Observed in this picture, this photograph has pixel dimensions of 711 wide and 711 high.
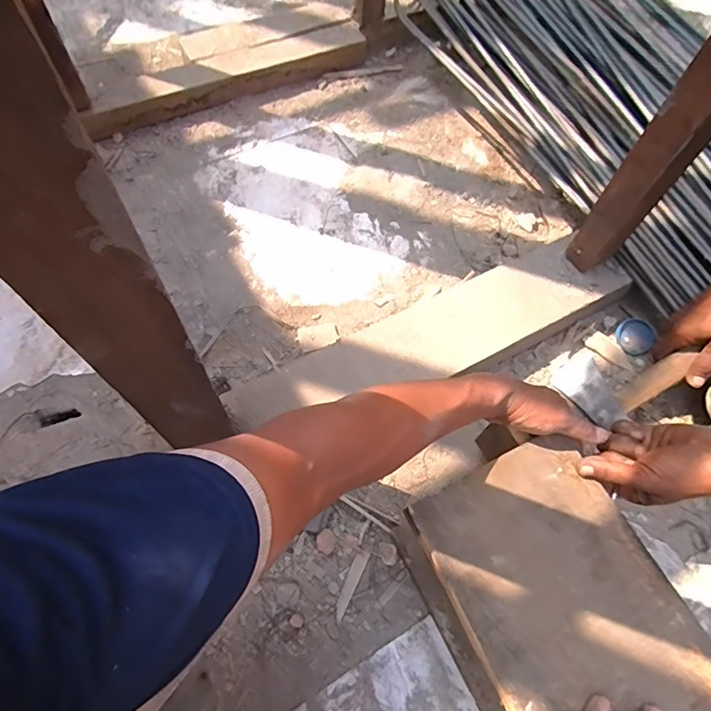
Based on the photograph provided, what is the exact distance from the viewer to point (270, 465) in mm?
282

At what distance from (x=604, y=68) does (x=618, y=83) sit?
0.125 ft

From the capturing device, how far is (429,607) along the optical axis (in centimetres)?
51.6

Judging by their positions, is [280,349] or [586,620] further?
[280,349]

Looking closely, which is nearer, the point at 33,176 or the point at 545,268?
the point at 33,176

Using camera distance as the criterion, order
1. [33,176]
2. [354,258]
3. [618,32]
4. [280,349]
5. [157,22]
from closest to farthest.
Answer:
[33,176] → [280,349] → [354,258] → [618,32] → [157,22]

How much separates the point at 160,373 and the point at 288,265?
1.409ft

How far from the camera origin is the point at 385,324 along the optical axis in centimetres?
62.3

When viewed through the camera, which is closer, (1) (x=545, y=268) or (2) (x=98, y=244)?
(2) (x=98, y=244)

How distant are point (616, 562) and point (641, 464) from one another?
3.74 inches

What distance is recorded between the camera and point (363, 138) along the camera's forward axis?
0.87 metres

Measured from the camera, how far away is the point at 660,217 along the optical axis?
0.68 metres

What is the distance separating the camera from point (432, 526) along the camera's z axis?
0.43m

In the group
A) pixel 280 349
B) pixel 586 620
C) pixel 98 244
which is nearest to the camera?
pixel 98 244

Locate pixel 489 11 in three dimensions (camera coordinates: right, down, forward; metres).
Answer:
(0.264, -0.677, 0.900)

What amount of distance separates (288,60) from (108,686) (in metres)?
1.00

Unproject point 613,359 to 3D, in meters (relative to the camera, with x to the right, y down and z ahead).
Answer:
(0.389, 0.005, 0.690)

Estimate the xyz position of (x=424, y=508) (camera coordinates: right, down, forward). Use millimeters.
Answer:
(66, 148, 441)

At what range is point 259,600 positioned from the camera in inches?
20.95

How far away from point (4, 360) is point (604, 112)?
3.356 feet

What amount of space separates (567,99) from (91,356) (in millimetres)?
861

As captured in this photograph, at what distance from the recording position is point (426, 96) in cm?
93.6

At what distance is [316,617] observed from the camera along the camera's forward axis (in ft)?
1.73
